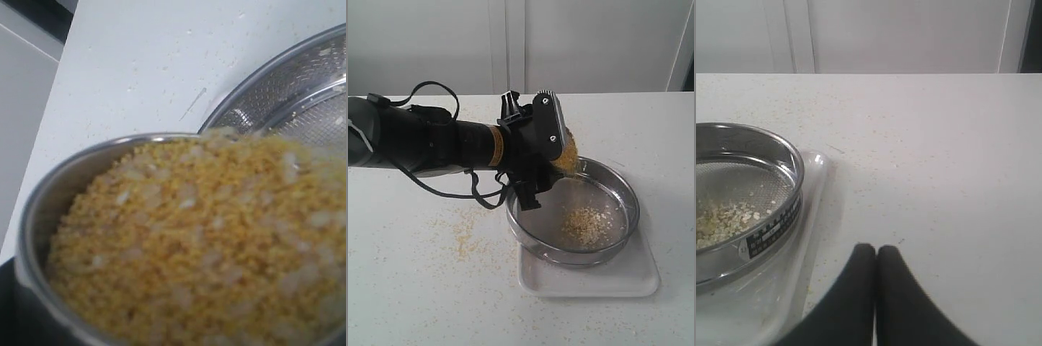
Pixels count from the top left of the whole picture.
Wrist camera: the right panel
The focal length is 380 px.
How far away from the fingertips is the sieve at column 777, row 225?
Answer: 23.8 cm.
gripper to the tray at column 794, row 267: go left or go right?
Answer: Left.
Teleop check — nudging the hand 30 cm forward, would it still be short of the tray at column 794, row 267? (Y/N)
Answer: N.
